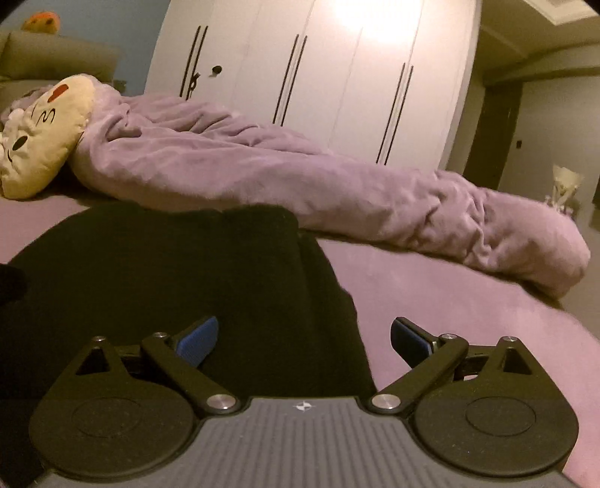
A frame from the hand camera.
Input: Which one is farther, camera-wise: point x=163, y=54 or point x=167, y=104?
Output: point x=163, y=54
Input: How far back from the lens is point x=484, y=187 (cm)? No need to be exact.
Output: 275 cm
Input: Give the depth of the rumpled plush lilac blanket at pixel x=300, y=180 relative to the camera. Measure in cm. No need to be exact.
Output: 43 cm
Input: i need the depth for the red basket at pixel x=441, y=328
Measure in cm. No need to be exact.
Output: There isn't a red basket in this view.
